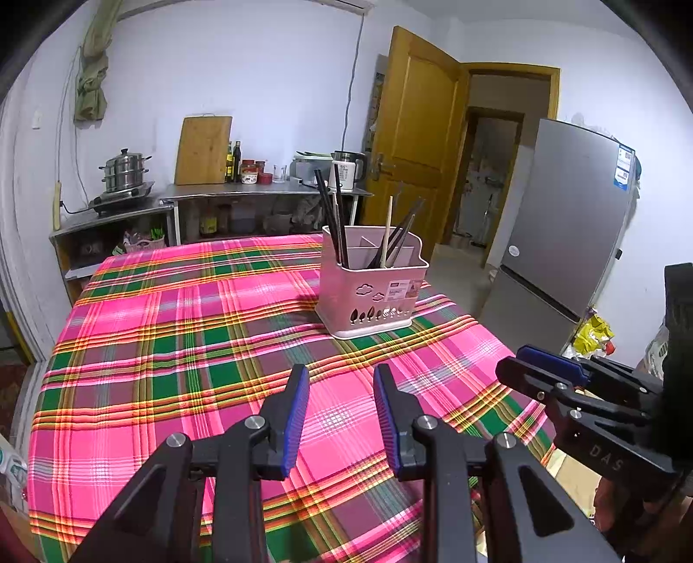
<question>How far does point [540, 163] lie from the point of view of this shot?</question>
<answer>around 811 mm</answer>
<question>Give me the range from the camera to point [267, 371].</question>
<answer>around 313 mm</answer>
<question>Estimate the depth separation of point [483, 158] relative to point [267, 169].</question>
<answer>around 1553 mm</answer>
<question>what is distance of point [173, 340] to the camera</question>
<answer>around 322 mm</answer>
